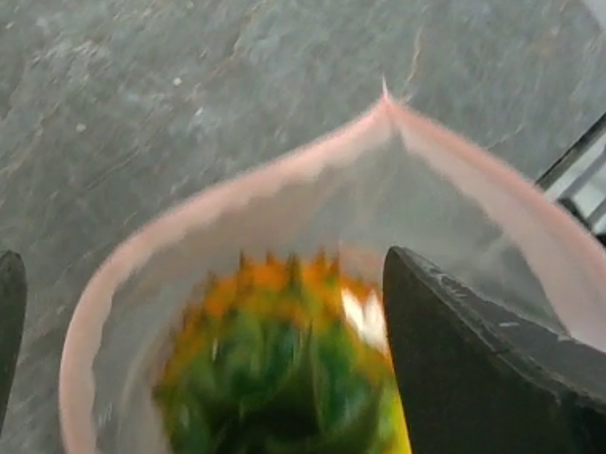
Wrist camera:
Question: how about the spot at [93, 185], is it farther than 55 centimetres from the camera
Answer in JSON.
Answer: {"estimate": false}

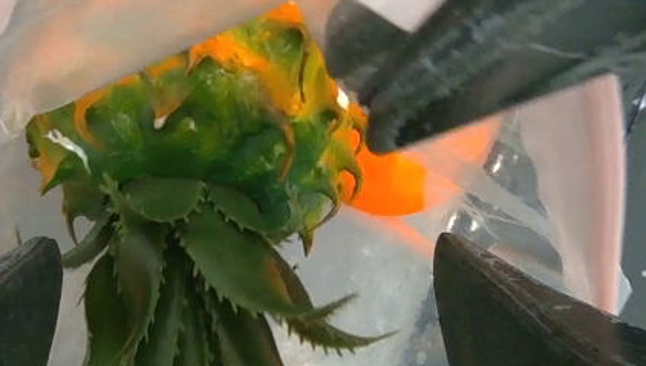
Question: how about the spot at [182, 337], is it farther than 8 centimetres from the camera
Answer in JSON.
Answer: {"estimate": true}

